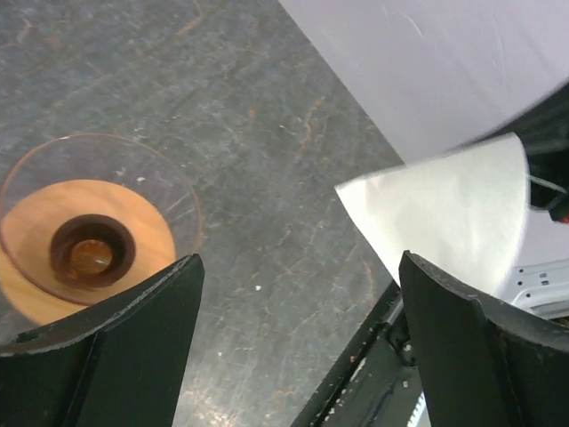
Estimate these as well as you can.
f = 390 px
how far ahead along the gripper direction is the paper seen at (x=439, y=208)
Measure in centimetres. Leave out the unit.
6.7
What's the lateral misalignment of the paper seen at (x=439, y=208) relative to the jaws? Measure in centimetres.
8.2 to the right
